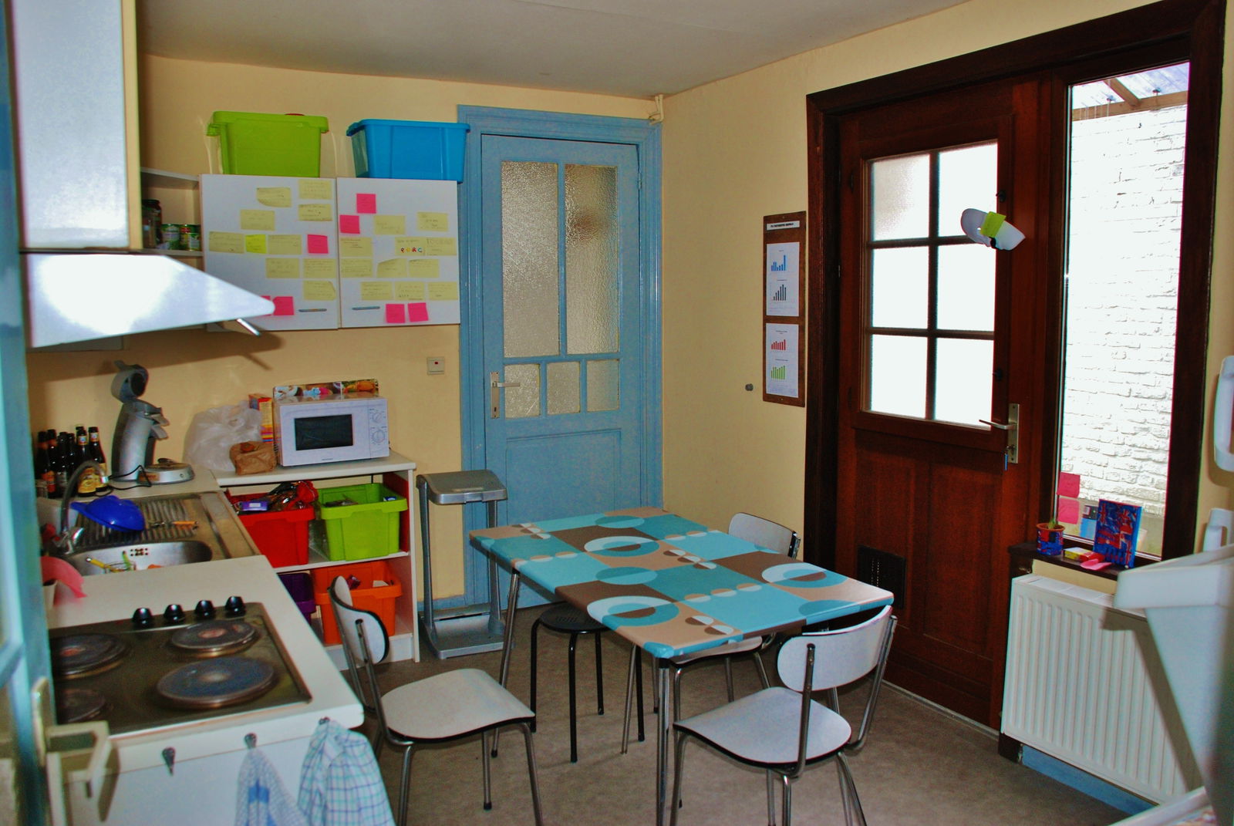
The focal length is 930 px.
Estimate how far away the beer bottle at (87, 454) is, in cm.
307.0
